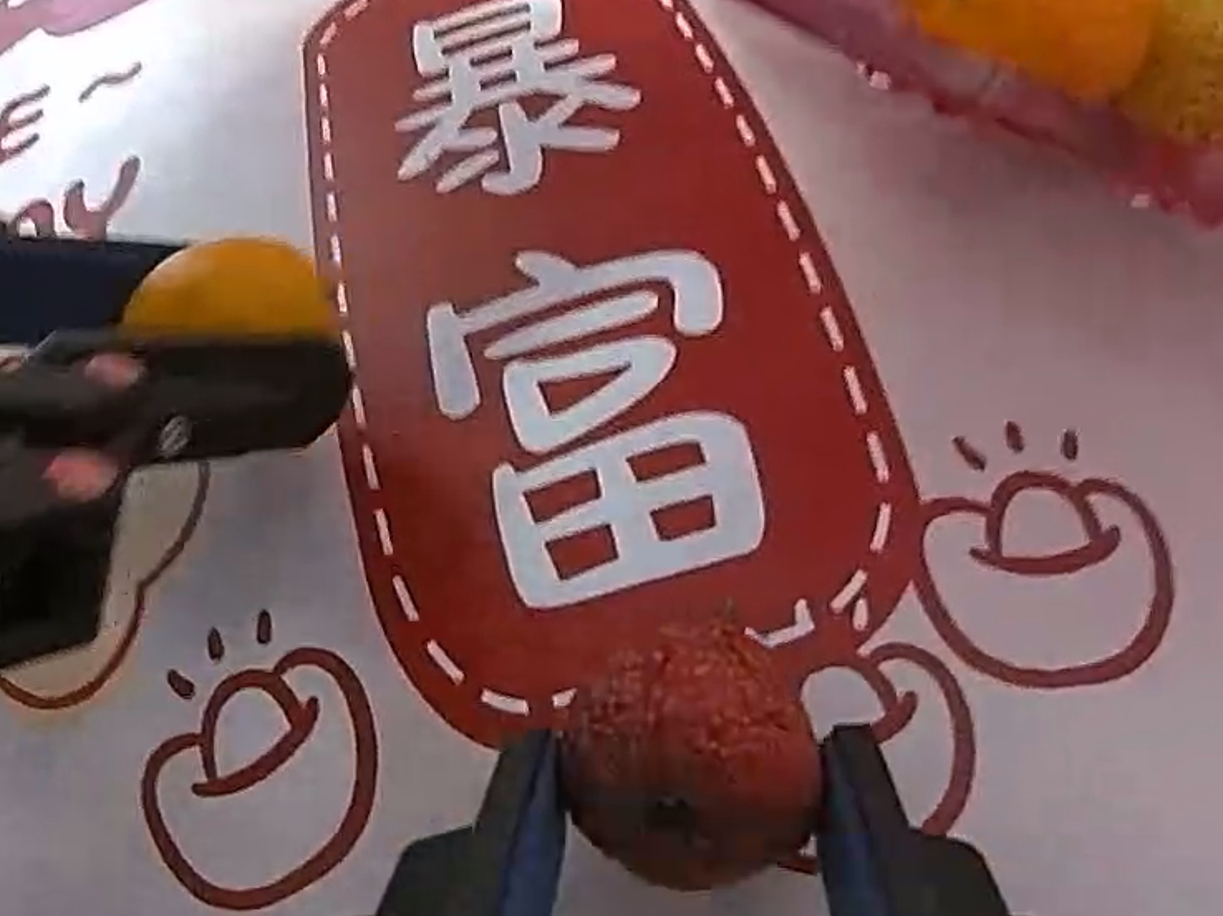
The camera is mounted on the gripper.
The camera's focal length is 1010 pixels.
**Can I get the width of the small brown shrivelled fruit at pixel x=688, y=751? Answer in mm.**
Roughly 29mm

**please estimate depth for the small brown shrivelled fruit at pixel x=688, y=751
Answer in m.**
Roughly 0.107m

